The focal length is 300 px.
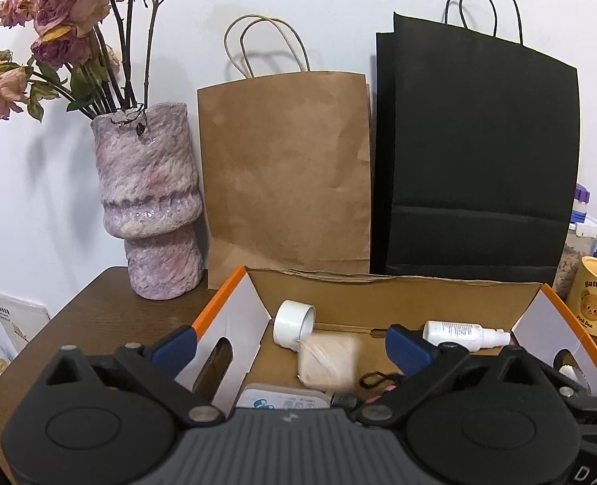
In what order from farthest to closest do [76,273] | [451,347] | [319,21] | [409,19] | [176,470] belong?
[76,273] > [319,21] > [409,19] > [451,347] > [176,470]

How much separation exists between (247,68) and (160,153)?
16.4 cm

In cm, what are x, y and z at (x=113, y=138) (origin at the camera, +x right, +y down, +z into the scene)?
(-19.6, -11.4, 25.9)

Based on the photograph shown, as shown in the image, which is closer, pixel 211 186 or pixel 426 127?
pixel 426 127

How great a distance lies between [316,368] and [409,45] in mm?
307

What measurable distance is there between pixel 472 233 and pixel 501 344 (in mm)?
124

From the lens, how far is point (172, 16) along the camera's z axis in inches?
12.11

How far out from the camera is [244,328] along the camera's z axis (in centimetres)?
25.9

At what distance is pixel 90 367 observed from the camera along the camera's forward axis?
0.218 feet

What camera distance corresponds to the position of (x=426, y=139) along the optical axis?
0.26m

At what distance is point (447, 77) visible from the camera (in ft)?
0.76

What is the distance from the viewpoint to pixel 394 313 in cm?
28.4

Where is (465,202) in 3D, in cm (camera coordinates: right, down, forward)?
(17.4, -4.3, 27.3)

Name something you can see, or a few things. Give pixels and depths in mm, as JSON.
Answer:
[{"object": "white spray bottle", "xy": [462, 333], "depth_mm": 245}, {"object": "white tape roll", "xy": [293, 323], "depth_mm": 256}, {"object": "open cardboard box", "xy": [393, 295], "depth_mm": 276}, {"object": "brown paper bag", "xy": [285, 176], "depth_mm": 326}]

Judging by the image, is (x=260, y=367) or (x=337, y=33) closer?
(x=260, y=367)

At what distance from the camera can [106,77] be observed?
242 mm

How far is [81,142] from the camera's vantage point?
39.0 centimetres

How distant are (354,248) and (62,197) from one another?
1.755ft
